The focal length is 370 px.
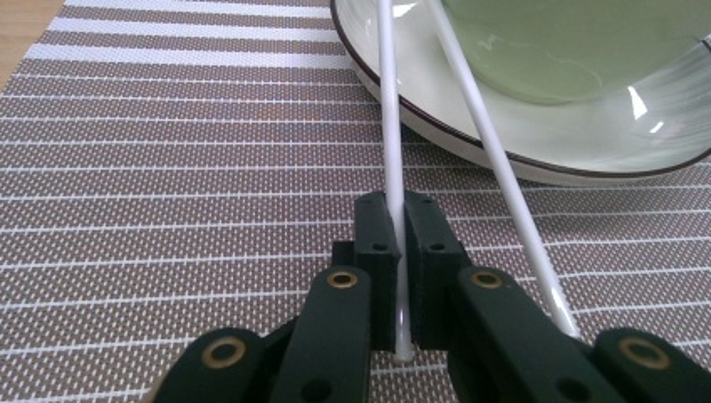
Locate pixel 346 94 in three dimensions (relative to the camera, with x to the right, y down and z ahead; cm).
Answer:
(-0.5, -5.0, 17.2)

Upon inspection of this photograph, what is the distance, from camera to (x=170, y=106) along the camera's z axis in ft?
0.51

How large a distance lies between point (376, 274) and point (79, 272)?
0.10 meters

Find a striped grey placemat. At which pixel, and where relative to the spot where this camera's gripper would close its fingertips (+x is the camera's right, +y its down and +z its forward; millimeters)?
(168, 168), offset (-81, -20, 24)

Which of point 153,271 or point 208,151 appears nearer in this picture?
point 153,271

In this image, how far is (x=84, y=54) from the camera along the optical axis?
168mm

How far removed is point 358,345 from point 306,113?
125 millimetres

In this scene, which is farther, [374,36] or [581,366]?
[374,36]

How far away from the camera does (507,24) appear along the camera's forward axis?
0.13m

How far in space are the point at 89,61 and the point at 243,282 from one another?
13.4 cm

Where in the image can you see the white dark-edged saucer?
[468, 126]

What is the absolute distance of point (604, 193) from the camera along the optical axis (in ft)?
0.51

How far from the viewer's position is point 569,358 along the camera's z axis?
0.171 feet

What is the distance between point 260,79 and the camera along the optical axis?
0.17 m

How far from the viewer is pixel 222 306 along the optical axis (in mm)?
112

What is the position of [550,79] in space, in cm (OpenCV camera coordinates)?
(7.8, -4.9, 14.5)

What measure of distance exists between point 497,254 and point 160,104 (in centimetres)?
15.1

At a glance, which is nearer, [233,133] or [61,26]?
[233,133]

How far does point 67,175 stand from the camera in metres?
0.13
